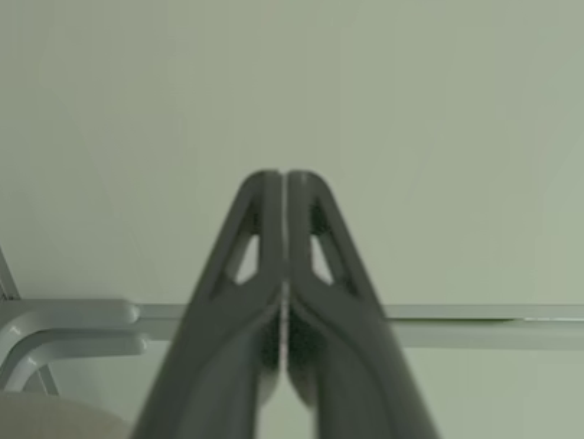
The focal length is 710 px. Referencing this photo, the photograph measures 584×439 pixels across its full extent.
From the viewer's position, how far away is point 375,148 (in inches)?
29.42

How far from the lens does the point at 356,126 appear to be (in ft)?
2.397

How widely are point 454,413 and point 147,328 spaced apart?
0.448 m

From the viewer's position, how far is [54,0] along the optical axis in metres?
0.650

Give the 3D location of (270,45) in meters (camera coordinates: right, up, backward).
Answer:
(-0.019, 0.170, -0.673)

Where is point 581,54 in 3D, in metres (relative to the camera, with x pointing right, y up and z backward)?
(0.273, 0.156, -0.657)

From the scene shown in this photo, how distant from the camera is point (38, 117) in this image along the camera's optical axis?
2.427 ft

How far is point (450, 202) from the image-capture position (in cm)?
79.1

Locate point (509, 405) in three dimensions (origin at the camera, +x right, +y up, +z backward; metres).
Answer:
(0.303, -0.254, -1.014)

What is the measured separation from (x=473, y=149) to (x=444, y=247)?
144 mm

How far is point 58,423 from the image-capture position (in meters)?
0.679

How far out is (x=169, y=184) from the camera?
793 mm

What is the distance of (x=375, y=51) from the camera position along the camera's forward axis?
671mm

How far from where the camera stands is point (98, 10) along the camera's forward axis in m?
0.655
